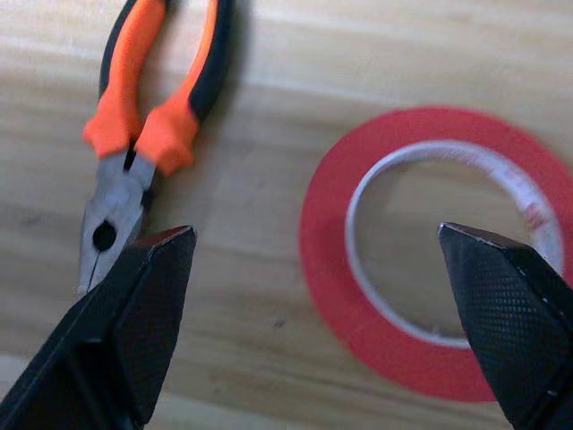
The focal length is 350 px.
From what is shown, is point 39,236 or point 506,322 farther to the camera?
point 39,236

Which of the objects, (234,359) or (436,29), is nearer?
(234,359)

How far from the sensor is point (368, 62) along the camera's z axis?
16.6 centimetres

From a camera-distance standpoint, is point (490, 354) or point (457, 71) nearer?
point (490, 354)

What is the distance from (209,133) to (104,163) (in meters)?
0.04

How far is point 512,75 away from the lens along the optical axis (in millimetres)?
162

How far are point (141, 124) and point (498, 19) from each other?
17.9 cm

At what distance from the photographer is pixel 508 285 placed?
0.228 feet

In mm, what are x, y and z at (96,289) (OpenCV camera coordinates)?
(-34, 14, 64)

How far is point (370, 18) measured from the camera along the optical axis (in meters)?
0.17

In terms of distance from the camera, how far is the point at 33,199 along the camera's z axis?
0.493 ft

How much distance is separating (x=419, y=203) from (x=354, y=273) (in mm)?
41

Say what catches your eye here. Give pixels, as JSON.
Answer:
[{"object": "red tape", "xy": [431, 284]}]

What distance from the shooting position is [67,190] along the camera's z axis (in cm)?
15.1

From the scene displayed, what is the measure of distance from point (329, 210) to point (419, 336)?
2.27 inches

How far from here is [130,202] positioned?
132mm

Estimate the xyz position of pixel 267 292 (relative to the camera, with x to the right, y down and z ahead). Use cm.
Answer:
(-0.5, 3.1, 13.7)

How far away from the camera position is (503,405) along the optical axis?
2.79 inches
